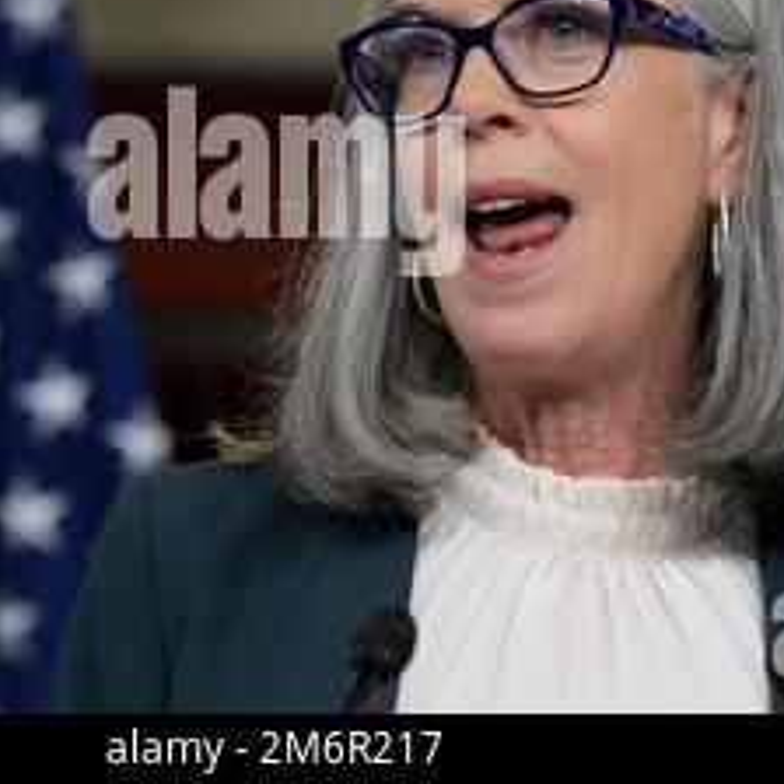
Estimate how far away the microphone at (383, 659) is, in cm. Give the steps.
Edges: (384, 607), (364, 708)
Actual size across the line of sight ≈ 3.7 cm
Apparent size = sqrt((384 - 364)^2 + (708 - 607)^2) = 103 px
Focal length ≈ 8190 px
Depth = focal length * actual size / apparent size = 8190 * 3.7 / 103 = 294.2 cm
